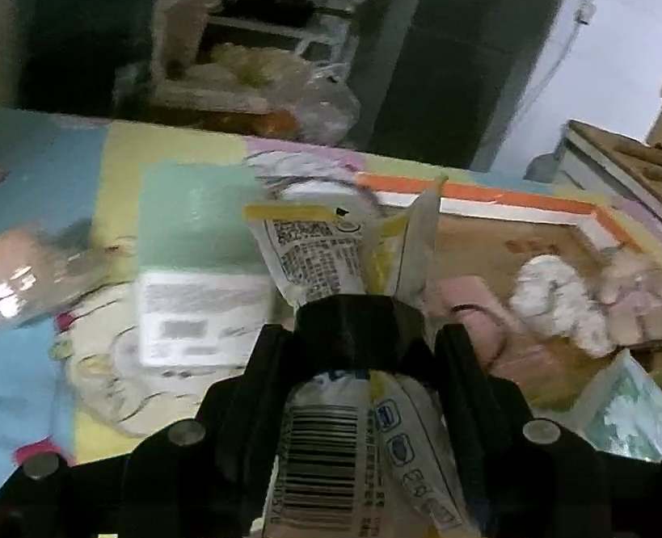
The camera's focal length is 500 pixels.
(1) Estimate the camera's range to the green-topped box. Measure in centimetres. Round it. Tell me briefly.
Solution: Approximately 21 cm.
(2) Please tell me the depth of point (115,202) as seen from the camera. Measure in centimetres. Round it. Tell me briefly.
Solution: Around 33 cm.
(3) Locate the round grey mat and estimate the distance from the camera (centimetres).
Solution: I can't spot any round grey mat.
